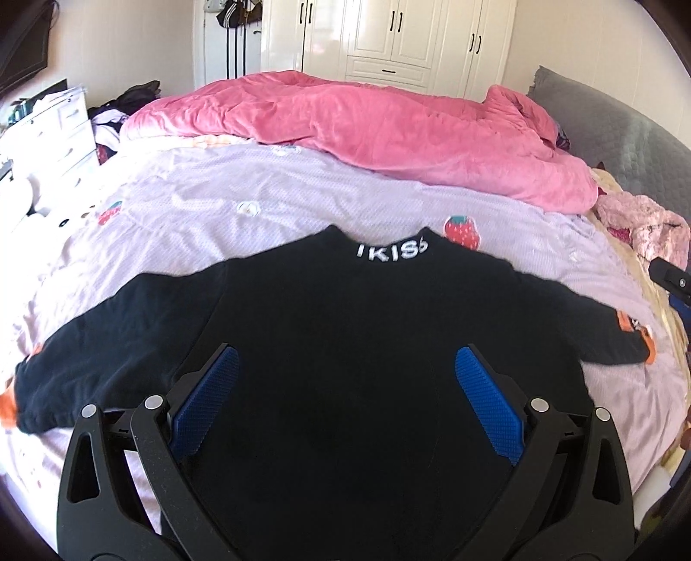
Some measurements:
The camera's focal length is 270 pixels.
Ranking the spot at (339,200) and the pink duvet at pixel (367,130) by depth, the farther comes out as the pink duvet at pixel (367,130).
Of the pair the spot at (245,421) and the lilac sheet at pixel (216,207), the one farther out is the lilac sheet at pixel (216,207).
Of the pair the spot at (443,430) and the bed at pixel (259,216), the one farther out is the bed at pixel (259,216).
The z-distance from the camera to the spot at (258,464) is 145mm.
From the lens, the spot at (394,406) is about 193mm away.
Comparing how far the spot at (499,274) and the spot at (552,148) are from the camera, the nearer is the spot at (499,274).
